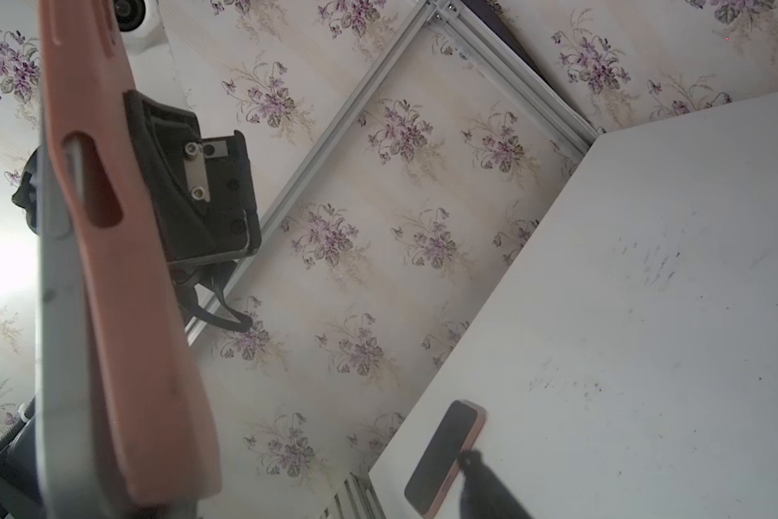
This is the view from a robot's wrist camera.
**Question:** The gripper should point straight at the salmon-pink phone case near (161, 424). How far must it move in each in-plane direction?
**Answer:** Left 2.5 centimetres, then up 3.0 centimetres.

